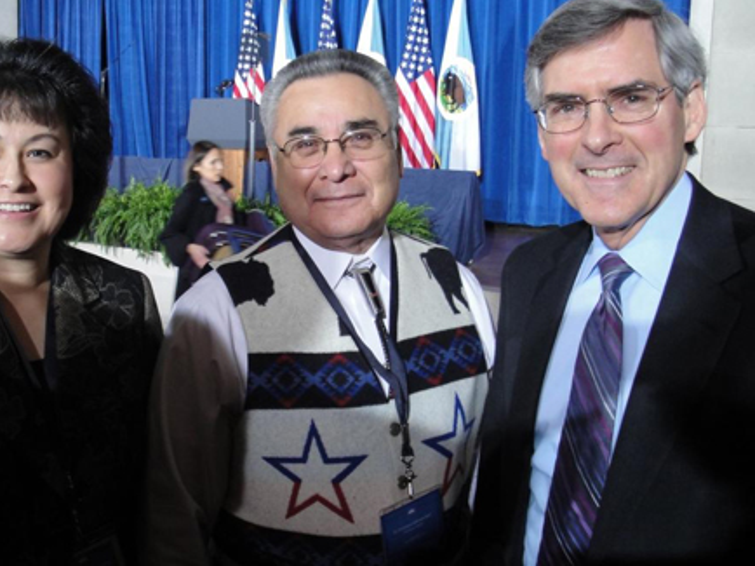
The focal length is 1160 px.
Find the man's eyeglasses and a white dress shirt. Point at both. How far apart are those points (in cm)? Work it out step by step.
Man's eyeglasses: at (613, 103), depth ≈ 128.1 cm
White dress shirt: at (220, 399), depth ≈ 132.8 cm
Difference in the image plane ≈ 55.2 cm
Depth difference = 132.8 - 128.1 = 4.7 cm
Straight-line distance = √(difference in the image plane² + depth difference²) = √(55.2² + 4.7²) = 55.4 cm
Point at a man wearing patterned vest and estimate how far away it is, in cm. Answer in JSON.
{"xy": [322, 361], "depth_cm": 135.8}
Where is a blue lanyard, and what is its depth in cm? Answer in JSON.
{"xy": [364, 349], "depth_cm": 136.9}
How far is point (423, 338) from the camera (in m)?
1.407
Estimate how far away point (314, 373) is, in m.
1.349
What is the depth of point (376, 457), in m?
1.338
